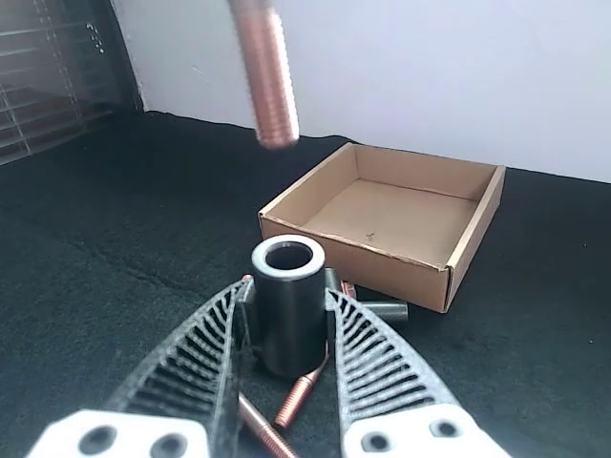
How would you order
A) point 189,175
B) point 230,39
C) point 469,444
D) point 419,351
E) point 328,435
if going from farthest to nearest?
1. point 230,39
2. point 189,175
3. point 419,351
4. point 328,435
5. point 469,444

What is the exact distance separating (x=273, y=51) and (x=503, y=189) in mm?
369

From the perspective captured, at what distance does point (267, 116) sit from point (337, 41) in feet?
1.38

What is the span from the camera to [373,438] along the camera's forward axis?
0.08 m

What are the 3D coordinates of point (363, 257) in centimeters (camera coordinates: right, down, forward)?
(3.3, 2.0, 30.2)

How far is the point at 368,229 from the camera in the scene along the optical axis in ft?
1.20

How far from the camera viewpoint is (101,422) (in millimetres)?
75

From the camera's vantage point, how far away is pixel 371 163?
43.2 cm

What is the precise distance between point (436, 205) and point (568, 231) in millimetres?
105

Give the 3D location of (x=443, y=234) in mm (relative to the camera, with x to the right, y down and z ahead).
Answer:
(103, 4, 352)

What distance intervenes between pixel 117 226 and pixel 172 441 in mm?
365

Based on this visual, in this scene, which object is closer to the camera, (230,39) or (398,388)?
(398,388)

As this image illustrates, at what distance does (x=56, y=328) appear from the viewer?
295mm

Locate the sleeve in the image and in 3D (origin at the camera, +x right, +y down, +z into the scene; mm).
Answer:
(287,325), at (-8, 26, 116)

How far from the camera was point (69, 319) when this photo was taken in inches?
11.90

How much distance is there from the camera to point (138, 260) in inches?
13.93

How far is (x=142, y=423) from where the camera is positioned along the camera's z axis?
7.4 centimetres

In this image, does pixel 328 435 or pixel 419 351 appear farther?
pixel 419 351
